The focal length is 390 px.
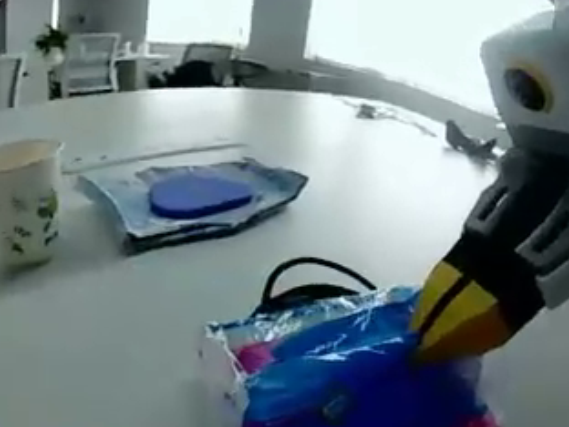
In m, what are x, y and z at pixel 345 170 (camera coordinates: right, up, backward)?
(0.092, 0.066, -0.576)

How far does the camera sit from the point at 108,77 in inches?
116.27

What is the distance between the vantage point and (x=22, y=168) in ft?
0.65

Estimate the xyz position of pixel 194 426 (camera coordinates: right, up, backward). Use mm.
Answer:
(-39, -95, -152)

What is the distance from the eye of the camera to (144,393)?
162mm

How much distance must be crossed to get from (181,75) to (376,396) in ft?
9.34

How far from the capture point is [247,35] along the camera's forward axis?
3.21 metres

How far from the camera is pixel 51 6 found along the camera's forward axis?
4.23 m

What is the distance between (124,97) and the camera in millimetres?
911

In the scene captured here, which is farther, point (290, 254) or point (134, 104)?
point (134, 104)

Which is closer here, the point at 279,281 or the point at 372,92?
the point at 279,281

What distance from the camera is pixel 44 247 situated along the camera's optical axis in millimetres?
234

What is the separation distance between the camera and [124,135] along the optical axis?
568mm

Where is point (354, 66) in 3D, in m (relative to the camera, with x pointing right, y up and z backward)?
(0.526, 1.047, -2.585)

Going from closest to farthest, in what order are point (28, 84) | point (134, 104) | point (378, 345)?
point (378, 345)
point (134, 104)
point (28, 84)

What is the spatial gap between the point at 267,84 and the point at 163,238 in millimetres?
2626

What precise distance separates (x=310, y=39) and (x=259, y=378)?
3019 mm

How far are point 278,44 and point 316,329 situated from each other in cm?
317.9

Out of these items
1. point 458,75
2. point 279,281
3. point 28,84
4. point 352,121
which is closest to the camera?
point 279,281

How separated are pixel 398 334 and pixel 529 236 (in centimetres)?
8.1

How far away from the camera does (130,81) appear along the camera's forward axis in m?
3.06

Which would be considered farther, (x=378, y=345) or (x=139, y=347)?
(x=139, y=347)

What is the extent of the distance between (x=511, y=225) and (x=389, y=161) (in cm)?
55.4
